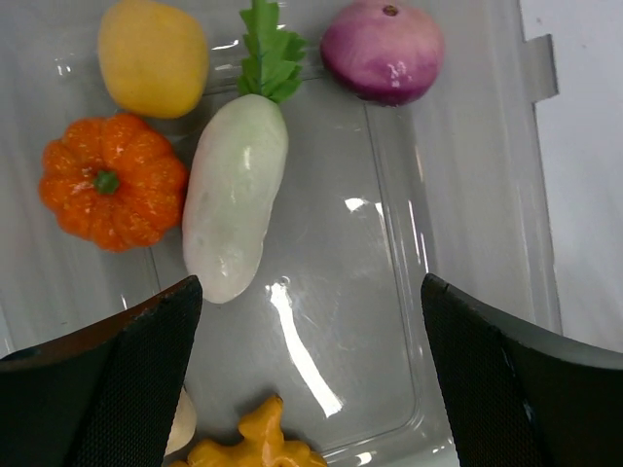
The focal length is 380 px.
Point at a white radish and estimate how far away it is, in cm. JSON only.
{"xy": [236, 195], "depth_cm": 22.1}
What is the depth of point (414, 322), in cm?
30.9
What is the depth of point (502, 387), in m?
0.085
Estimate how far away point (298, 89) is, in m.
0.279
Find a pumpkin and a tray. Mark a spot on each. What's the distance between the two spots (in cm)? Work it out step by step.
Pumpkin: at (112, 179), depth ≈ 20.8 cm
Tray: at (467, 195), depth ≈ 30.8 cm
Difference across the image ≈ 23.7 cm
Depth difference = 30.8 − 20.8 = 10.0 cm
Straight-line distance = √(difference across the image² + depth difference²) = √(23.7² + 10.0²) = 25.7 cm
